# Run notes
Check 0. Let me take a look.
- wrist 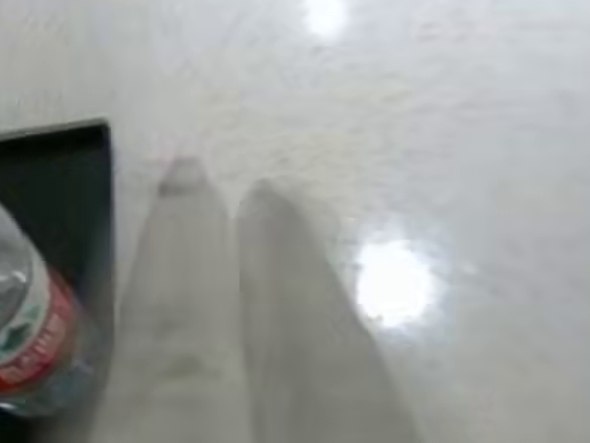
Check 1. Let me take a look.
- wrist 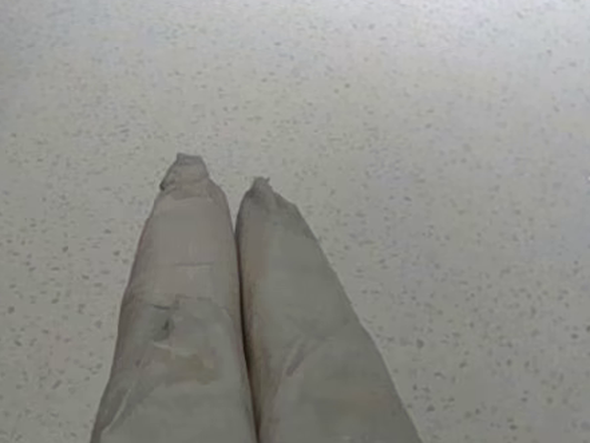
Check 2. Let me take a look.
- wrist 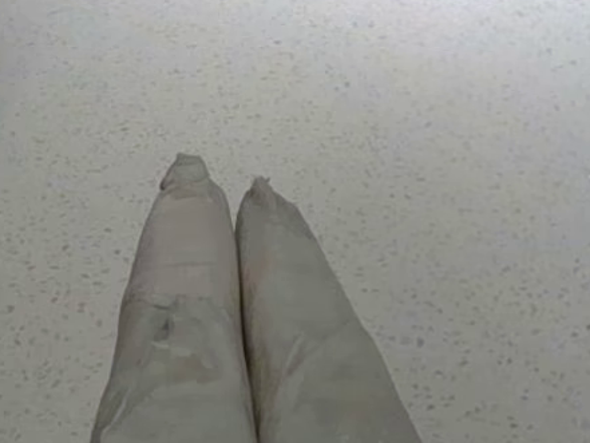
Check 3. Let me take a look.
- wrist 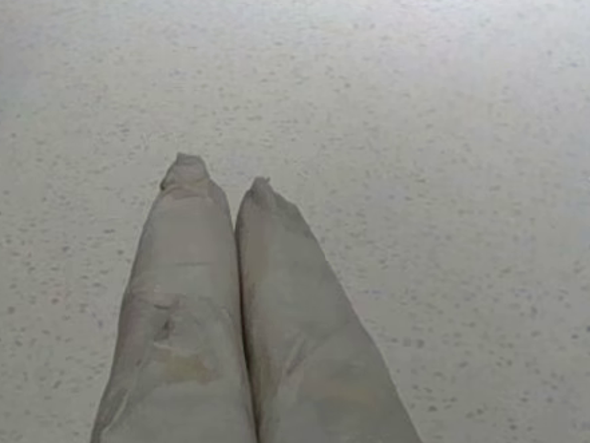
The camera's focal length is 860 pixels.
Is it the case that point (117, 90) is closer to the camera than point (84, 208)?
Nope

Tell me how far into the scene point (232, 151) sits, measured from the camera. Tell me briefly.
Approximately 0.493 meters.

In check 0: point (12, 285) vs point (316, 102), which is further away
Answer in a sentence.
Point (316, 102), it's more distant.

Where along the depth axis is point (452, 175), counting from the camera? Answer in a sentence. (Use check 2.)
It's about 0.496 meters away.

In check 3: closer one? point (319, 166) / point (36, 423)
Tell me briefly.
Going with point (36, 423).

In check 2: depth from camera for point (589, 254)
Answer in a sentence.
That's 0.461 meters.

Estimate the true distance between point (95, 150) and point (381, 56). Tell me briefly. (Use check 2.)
Straight line: 0.207 meters.

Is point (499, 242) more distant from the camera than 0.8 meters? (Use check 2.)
Nope

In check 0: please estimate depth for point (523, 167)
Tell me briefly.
0.451 meters or so.

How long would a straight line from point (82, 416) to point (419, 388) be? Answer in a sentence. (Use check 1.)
I'd say 0.146 meters.

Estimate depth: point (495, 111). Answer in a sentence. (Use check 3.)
Point (495, 111) sits about 0.550 meters away.

